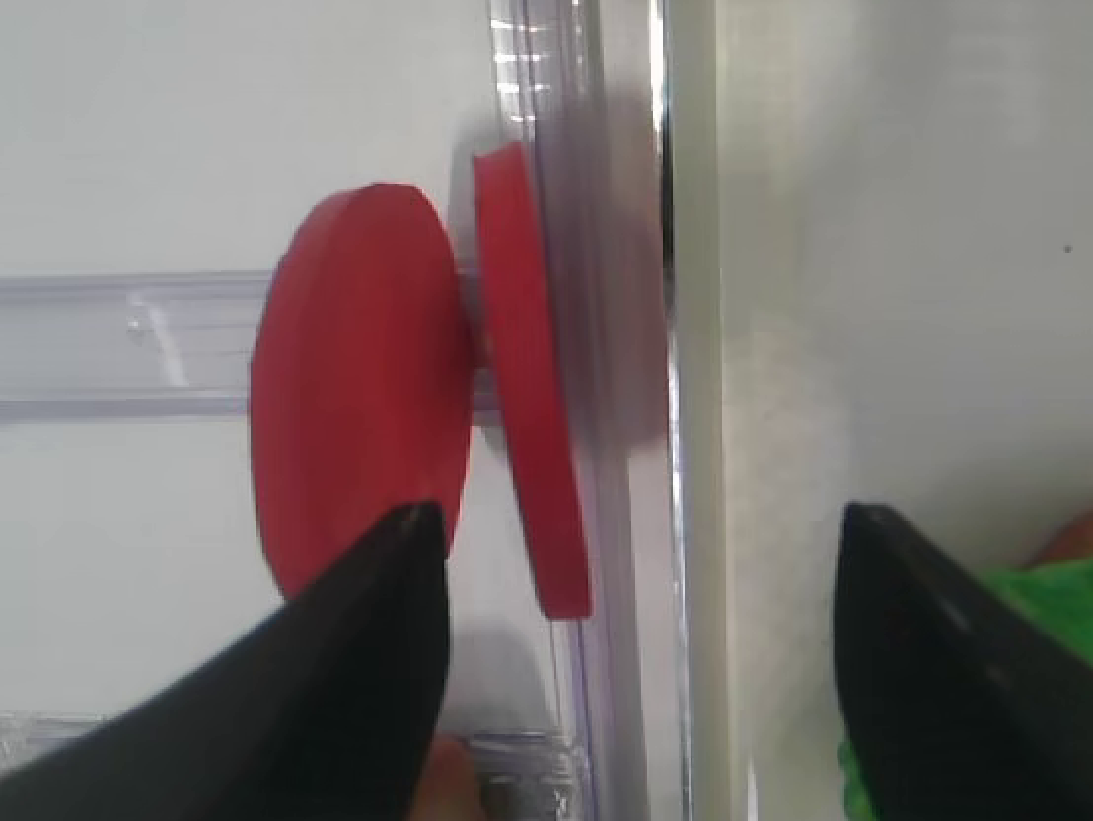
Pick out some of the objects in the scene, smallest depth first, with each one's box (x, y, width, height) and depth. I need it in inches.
1. red toy slice: [474, 144, 118, 476], 5.3 in
2. red toy slice: [249, 186, 225, 410], 6.1 in

